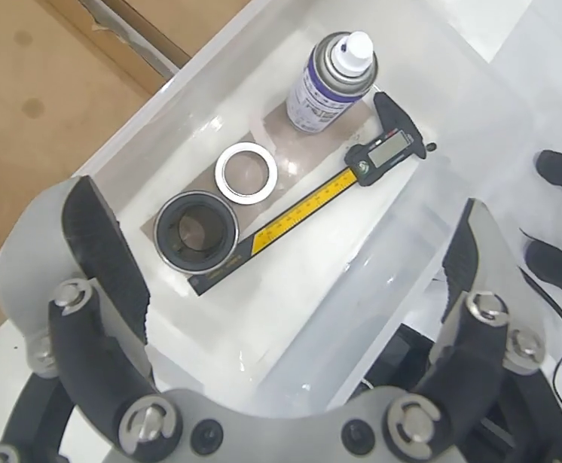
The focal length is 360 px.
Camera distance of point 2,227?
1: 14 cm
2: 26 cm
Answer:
2: 26 cm
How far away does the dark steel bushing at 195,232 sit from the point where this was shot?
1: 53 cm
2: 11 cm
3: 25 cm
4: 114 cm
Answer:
3: 25 cm
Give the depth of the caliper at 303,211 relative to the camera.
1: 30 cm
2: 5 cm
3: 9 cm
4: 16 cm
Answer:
1: 30 cm
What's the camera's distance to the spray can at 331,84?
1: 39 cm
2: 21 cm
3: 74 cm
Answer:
2: 21 cm
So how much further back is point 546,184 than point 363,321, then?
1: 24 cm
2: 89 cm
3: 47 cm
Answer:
2: 89 cm
